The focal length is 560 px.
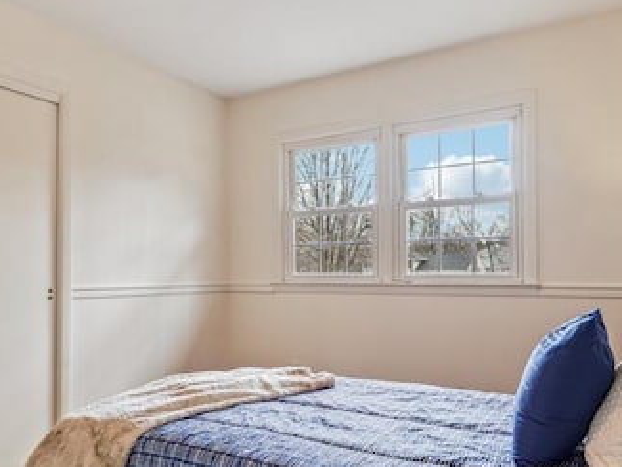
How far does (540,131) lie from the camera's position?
11.0 ft

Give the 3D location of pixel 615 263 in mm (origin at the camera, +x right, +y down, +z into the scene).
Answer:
(1660, 171, 3102)

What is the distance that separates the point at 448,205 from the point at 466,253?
331 millimetres

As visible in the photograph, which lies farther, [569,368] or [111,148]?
[111,148]

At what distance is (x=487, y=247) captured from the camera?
3.56m

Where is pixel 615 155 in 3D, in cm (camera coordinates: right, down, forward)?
(165, -41, 314)

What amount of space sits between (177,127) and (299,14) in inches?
53.0

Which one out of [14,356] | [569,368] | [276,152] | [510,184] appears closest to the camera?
[569,368]

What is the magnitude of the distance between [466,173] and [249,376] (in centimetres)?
212

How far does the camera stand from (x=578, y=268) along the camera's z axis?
3.19 metres

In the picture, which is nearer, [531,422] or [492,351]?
[531,422]

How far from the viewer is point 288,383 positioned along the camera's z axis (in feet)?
6.92

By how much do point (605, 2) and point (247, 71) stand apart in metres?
2.20

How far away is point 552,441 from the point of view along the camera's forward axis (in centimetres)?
125

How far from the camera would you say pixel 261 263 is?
435 centimetres

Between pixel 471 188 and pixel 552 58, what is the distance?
0.85 meters

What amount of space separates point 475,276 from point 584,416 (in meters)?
2.29

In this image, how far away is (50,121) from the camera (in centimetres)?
324

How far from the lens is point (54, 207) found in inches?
127

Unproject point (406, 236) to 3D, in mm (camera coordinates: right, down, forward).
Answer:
(642, 30, 3814)

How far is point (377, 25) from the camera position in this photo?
3.35 metres

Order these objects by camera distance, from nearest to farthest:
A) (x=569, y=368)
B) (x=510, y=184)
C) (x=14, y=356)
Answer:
(x=569, y=368)
(x=14, y=356)
(x=510, y=184)
